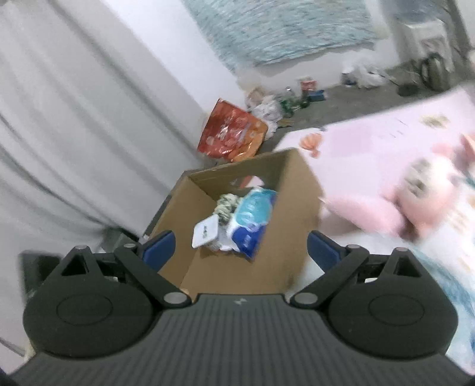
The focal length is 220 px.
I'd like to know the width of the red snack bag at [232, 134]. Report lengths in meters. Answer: About 0.412 m
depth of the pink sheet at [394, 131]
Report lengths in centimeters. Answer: About 37.9 cm
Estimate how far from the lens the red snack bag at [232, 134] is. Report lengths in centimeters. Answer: About 157.6 cm
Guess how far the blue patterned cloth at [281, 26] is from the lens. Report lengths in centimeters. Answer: About 130.6 cm
